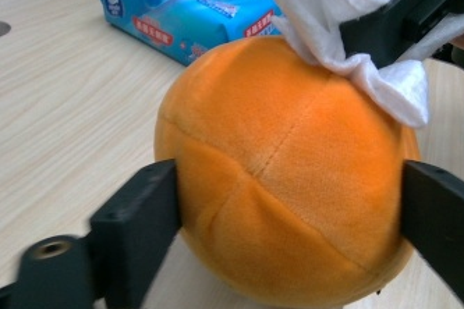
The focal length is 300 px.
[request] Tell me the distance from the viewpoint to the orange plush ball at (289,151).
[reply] 7.7 cm.
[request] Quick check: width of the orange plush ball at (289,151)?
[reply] I'd say 9.2 cm.
